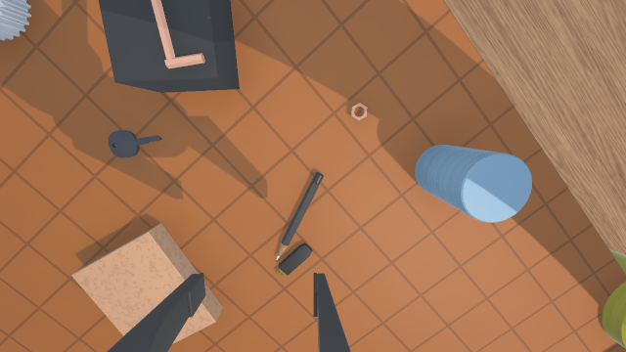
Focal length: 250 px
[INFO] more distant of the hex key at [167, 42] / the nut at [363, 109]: nut
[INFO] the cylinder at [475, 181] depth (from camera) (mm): 156
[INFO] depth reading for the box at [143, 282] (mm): 221
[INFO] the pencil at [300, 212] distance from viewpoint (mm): 225
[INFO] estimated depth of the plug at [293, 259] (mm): 235
